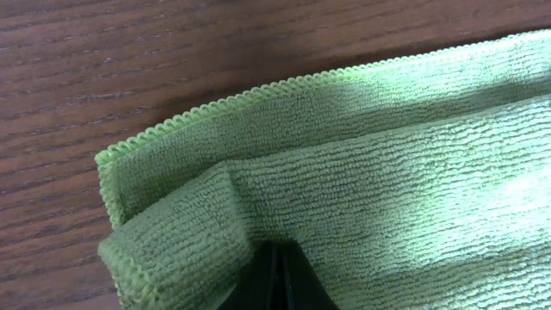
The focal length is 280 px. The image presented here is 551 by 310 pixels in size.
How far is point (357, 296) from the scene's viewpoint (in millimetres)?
91

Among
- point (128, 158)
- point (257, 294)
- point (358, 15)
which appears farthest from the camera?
point (358, 15)

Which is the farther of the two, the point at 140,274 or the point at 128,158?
the point at 128,158

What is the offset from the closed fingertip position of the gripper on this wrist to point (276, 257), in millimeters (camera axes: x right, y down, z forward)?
(1, -4, -14)

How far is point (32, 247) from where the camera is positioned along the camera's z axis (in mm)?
92

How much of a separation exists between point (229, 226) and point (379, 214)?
0.157ft

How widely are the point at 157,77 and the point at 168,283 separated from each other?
0.229 feet

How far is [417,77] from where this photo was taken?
102 millimetres

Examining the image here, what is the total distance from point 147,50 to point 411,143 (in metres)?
0.097

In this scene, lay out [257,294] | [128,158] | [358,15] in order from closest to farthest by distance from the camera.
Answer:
[257,294] → [128,158] → [358,15]

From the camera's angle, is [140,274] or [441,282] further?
[441,282]

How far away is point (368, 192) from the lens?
0.090m

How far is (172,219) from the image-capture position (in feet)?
0.240

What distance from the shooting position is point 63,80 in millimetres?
97

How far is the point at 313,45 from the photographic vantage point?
10.6 centimetres

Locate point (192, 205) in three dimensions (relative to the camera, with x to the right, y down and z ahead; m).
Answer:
(-0.023, 0.014, 0.077)

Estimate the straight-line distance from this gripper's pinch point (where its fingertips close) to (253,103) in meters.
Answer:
0.052

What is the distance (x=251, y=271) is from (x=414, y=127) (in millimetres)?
69

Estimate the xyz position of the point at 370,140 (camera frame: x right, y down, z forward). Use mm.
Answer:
(30, -5, 91)

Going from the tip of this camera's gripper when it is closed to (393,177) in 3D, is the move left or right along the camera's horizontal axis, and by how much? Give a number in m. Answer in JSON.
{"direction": "right", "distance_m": 0.039}

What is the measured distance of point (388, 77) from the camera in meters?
0.101

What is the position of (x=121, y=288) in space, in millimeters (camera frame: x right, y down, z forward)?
(-36, 31, 65)

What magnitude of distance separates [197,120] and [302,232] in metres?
0.050

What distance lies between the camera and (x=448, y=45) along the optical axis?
0.363ft

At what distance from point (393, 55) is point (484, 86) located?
0.117 feet

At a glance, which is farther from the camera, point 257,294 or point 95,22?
point 95,22
